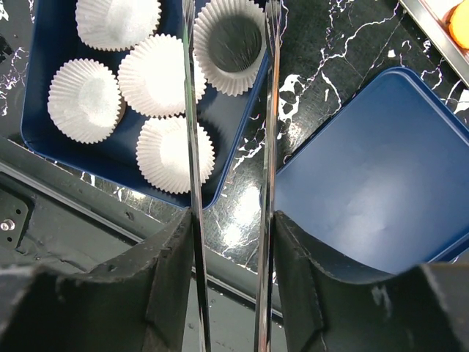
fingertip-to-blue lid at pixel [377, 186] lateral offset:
6 in right
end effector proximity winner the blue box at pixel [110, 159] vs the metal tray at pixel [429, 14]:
the blue box
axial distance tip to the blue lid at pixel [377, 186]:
4 in
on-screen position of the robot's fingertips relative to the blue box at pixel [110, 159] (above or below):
below
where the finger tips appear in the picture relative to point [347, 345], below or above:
above
